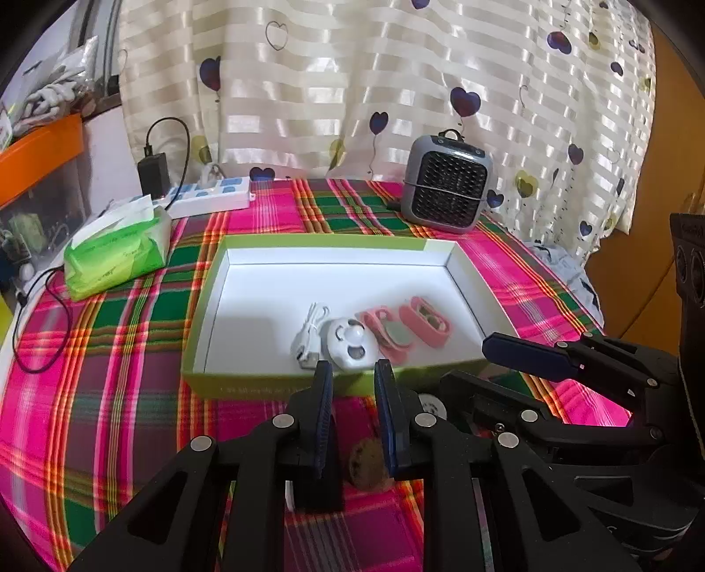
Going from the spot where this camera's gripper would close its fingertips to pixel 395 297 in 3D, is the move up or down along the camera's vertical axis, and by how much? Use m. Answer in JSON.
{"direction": "up", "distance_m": 0.036}

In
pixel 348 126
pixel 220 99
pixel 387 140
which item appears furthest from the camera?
pixel 387 140

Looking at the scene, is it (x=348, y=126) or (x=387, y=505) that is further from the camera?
(x=348, y=126)

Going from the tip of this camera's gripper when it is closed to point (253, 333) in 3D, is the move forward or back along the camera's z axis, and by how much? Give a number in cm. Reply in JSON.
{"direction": "forward", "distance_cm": 6.9}

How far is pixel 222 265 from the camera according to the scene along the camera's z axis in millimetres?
226

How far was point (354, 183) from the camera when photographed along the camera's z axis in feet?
1.549

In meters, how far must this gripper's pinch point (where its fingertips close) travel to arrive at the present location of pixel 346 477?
0.068

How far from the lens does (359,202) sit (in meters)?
0.411

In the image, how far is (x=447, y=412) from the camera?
16.8cm

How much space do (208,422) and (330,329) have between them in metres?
0.106

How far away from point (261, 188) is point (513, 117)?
0.512 metres

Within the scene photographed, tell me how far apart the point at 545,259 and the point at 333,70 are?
1.949 feet

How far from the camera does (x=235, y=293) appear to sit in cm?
22.6

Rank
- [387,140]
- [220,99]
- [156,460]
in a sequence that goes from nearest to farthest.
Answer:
[156,460], [220,99], [387,140]

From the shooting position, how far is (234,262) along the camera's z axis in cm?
25.0

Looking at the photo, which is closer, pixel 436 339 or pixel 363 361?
pixel 363 361

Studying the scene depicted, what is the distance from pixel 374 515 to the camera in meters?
0.117

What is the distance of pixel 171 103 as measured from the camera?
0.264 m

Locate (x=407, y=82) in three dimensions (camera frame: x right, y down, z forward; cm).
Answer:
(9.4, -36.9, 34.6)

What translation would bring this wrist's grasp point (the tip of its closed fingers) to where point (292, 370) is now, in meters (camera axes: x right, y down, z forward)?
(-0.042, 0.016, 0.052)

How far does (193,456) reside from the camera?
57 mm

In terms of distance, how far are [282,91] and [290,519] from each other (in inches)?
19.53

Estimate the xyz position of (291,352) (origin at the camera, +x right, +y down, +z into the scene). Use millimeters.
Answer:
(-45, 39, 194)

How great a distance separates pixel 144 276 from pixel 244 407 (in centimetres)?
19.4

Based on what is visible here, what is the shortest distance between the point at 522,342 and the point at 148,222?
34.5 centimetres

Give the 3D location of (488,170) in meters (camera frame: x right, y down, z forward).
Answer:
(0.182, -0.172, 0.301)
